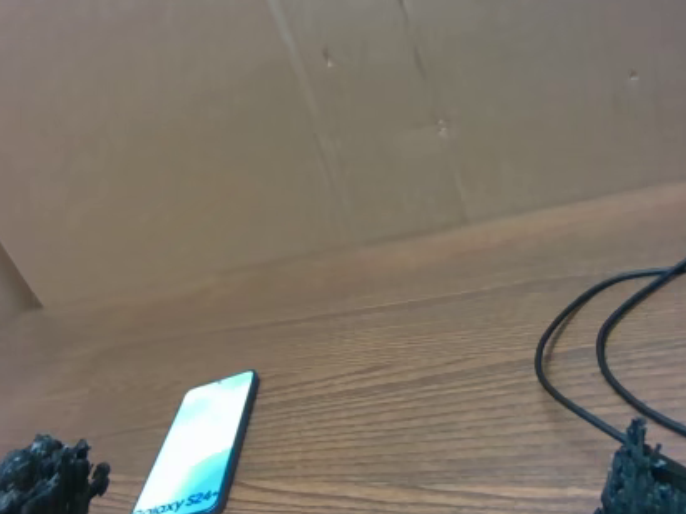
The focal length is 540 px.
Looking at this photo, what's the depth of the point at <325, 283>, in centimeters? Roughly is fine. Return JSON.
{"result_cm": 64}
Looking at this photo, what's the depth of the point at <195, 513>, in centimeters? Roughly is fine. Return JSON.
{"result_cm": 36}
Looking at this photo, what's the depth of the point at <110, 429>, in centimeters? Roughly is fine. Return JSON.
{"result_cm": 52}
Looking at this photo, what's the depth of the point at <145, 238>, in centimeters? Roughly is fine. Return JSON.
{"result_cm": 84}
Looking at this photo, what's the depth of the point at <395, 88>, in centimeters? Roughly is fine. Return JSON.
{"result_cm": 60}
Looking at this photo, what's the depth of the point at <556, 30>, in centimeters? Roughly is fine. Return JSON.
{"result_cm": 52}
